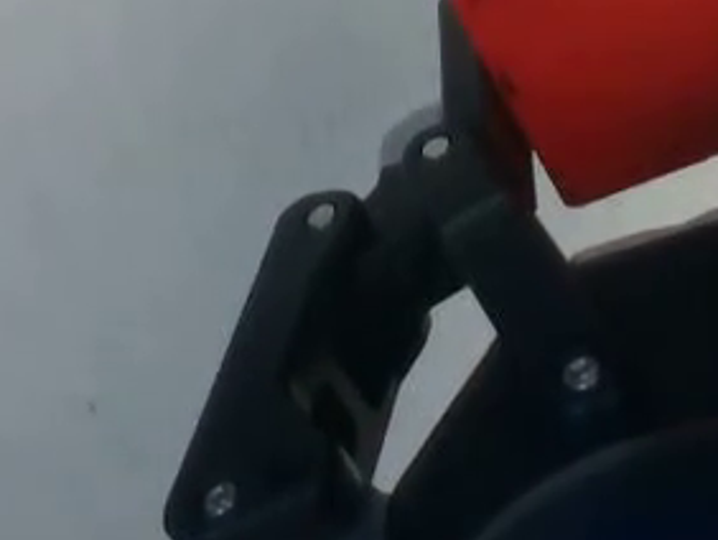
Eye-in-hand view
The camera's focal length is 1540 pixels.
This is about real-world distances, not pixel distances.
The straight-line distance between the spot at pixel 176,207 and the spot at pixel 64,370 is 6.7 centimeters.
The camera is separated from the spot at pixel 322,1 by 42.9 centimeters.
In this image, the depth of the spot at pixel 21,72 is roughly 44.2 centimeters.
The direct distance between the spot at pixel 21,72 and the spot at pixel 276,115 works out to 7.1 centimeters.
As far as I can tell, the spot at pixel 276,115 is 44.6 centimeters from the camera.
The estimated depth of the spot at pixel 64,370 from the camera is 48.8 centimeters.
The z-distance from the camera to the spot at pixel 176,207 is 46.1 centimeters.
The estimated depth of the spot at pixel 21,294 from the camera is 47.6 centimeters.
